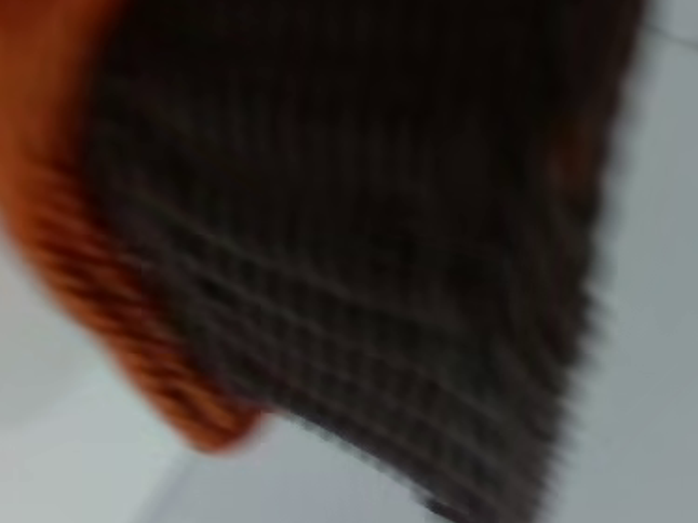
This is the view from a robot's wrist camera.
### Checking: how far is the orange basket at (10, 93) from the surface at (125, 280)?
approx 5.6 centimetres

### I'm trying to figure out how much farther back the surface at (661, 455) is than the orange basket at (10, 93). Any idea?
The surface at (661, 455) is farther by 34.7 centimetres.

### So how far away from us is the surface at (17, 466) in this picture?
It's roughly 41.1 centimetres from the lens.

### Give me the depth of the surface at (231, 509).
Roughly 53.2 centimetres.

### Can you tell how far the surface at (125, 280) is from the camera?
About 22.9 centimetres.

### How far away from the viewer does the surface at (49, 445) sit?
42.5 centimetres, roughly.

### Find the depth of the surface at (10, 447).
40.1 centimetres.

